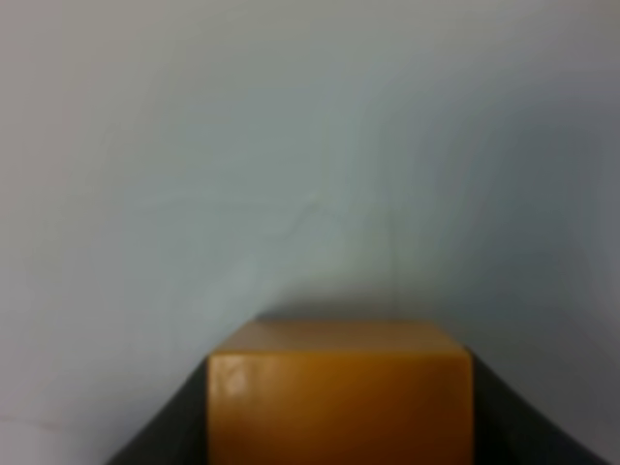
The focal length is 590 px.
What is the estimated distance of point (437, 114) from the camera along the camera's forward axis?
5.14 inches

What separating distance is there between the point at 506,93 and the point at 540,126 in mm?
10

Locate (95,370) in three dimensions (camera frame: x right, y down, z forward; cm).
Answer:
(-5.1, 3.2, 13.9)

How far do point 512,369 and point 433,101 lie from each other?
0.06m

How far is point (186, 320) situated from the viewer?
139 mm

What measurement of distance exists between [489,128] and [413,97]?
0.02 metres

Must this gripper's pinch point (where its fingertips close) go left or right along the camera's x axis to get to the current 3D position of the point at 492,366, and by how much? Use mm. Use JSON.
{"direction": "right", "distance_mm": 37}

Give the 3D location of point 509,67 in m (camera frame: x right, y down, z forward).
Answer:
(0.043, -0.036, 0.130)

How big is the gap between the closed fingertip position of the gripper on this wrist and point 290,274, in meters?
0.03

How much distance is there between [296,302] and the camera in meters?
0.14

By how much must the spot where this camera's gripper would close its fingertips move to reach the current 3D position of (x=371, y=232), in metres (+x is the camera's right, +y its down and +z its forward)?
(0.011, -0.030, 0.012)

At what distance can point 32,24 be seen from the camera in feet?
0.47

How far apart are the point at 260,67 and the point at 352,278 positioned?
0.173 feet

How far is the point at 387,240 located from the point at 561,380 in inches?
1.82

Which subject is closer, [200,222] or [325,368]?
[325,368]

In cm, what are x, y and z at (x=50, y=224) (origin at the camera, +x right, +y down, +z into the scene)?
(-6.2, -0.2, 14.1)

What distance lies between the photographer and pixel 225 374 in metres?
0.10

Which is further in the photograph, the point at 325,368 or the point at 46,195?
the point at 46,195

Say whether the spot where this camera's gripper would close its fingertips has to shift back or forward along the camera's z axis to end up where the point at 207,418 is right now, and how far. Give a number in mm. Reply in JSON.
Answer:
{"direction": "back", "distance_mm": 23}

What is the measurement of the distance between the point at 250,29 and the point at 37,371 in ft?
0.31

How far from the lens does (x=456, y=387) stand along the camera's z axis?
0.10 metres

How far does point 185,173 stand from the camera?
0.14 metres

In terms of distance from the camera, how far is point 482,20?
0.13 m

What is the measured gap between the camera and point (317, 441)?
0.308 ft
